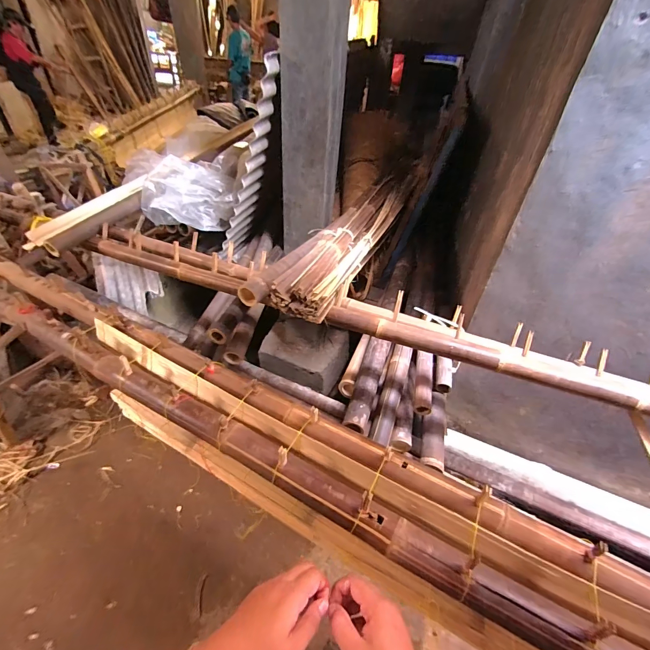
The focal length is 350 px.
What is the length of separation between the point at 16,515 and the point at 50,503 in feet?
0.383

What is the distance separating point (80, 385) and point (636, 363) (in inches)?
95.20

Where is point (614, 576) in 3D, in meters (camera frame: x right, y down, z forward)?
(0.519, 0.452, 0.627)

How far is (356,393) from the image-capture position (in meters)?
1.364

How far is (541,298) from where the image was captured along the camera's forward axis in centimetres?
108.7

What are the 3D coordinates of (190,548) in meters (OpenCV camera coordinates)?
(-0.526, 0.874, 1.367)

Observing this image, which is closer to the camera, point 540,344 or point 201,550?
point 540,344

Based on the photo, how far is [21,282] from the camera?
46.55 inches

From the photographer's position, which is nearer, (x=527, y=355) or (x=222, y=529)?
(x=527, y=355)

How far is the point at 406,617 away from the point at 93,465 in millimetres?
1439

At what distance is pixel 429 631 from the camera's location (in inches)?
48.22

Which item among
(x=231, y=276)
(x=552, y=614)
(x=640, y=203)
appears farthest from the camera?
(x=231, y=276)

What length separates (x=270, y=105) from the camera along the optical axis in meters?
1.379

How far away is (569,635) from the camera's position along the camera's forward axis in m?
0.527

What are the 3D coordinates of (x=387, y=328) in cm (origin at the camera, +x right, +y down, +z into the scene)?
(18.9, 1.1, 106.0)

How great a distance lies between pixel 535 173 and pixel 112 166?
8.423 ft

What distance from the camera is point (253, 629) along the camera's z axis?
1.260ft

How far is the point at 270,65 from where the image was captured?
4.167ft

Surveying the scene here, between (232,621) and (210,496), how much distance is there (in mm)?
1202

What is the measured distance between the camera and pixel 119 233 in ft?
4.807

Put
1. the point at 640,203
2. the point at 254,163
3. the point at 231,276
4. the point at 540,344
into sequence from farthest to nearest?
1. the point at 254,163
2. the point at 231,276
3. the point at 540,344
4. the point at 640,203

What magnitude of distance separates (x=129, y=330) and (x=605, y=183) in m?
1.300
